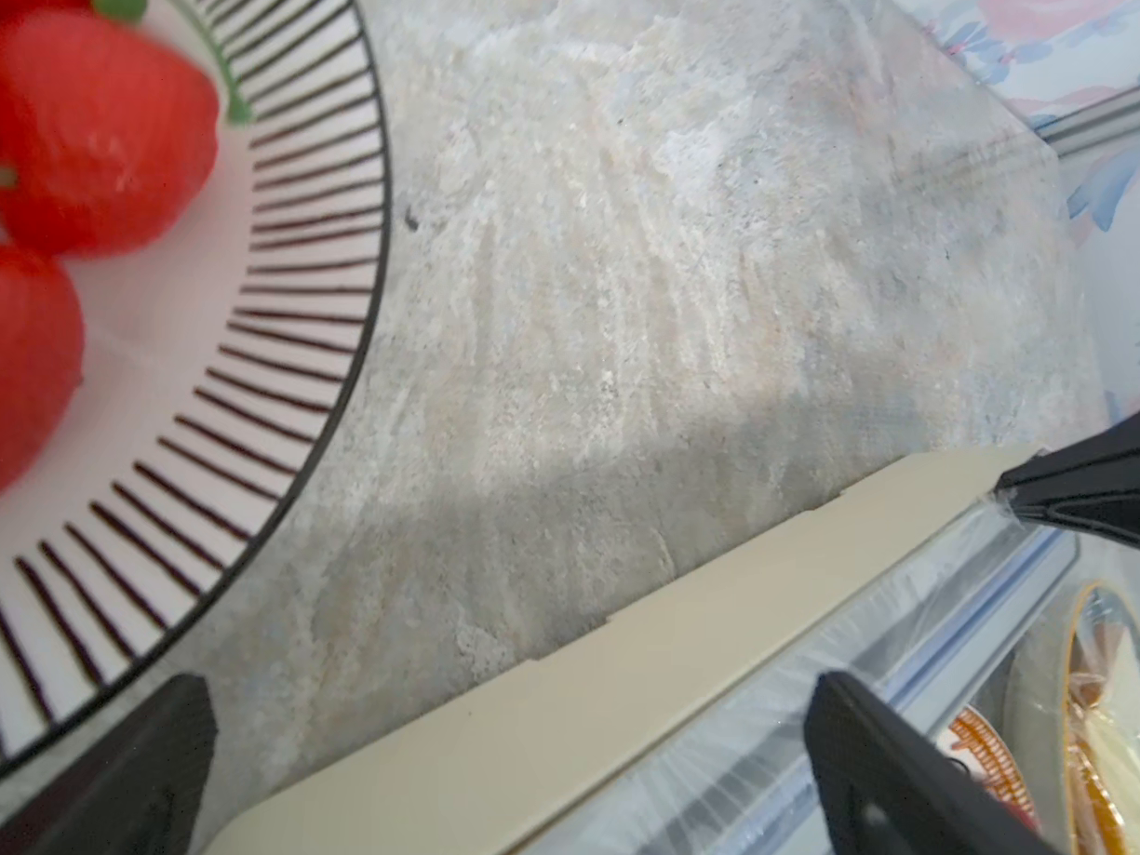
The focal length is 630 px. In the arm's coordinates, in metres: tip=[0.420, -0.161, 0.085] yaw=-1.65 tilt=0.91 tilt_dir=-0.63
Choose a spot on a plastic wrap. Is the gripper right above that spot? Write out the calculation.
Plastic wrap: pixel (742, 822)
Going straight down, the gripper lands at: (355, 634)
Gap right in the picture ≈ 0.062 m
Gap up in the picture ≈ -0.031 m
Picture right, in the arm's axes = (cos(yaw), sin(yaw)) = (cos(-1.65), sin(-1.65)) = (-0.079, -0.997)
Picture up, in the arm's axes = (-sin(yaw), cos(yaw)) = (0.997, -0.079)
Move = gap right * picture right + gap up * picture up = 0.062 * (-0.079, -0.997) + (-0.031) * (0.997, -0.079) = (-0.036, -0.059) m
Goal = tip + move = (0.420, -0.161) + (-0.036, -0.059) = (0.384, -0.220) m
Length of the move = sqrt((-0.036)^2 + (-0.059)^2) = 0.069 m
Lined up (within 0.02 m)? 0.069 >= 0.02, so no
